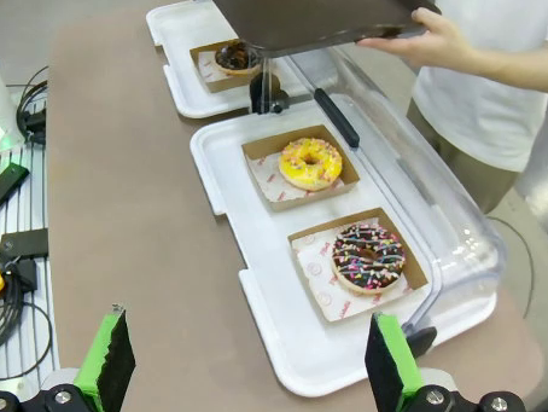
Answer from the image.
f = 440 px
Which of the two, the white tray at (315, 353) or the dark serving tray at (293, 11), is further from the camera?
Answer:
dark serving tray
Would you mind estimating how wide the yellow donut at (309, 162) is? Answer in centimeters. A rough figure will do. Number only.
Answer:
9
